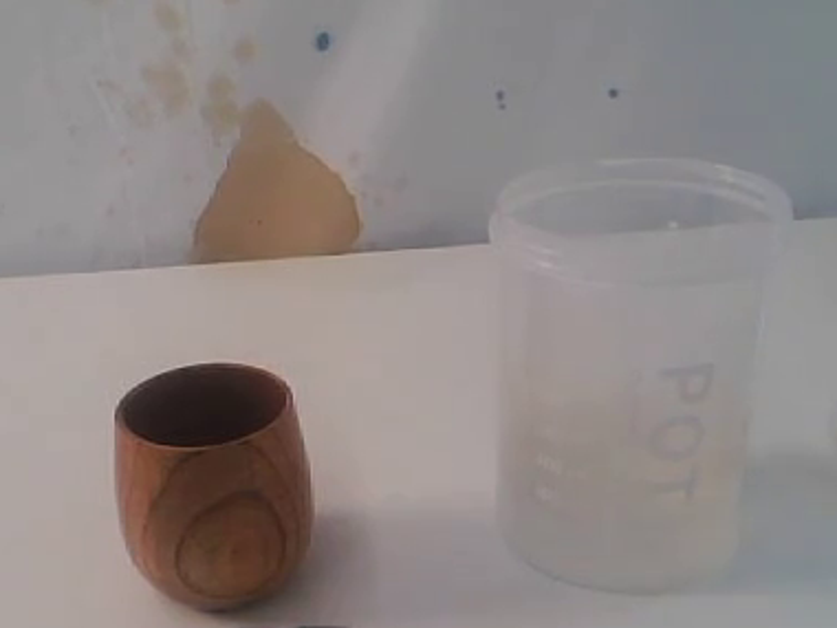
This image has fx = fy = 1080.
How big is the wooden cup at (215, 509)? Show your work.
True size ≈ 9.1 cm
Opposite edges: (201, 367), (225, 608)
Size in pixels = √((225 - 201)² + (608 - 367)²) = 242 px
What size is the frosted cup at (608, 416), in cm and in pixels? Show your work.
True size ≈ 16.2 cm
Opposite edges: (581, 582), (652, 159)
Size in pixels = √((652 - 581)² + (582 - 159)²) = 429 px
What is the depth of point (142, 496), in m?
0.382
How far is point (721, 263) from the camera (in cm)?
34.5
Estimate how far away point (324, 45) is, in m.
0.674
